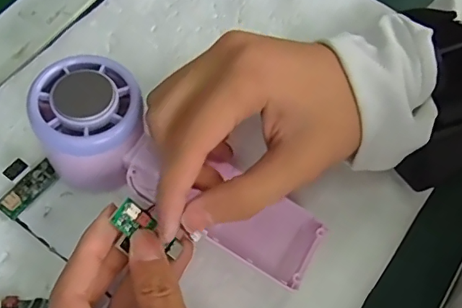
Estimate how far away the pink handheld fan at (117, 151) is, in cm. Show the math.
Edges: (35, 78), (298, 284)
Real size: about 18.1 cm
Size in the image = sqrt((298 - 35)^2 + (284 - 78)^2) = 334 px
Focal length: about 490 px
Depth = focal length * real size / size in the image = 490 * 18.1 / 334 = 26.6 cm
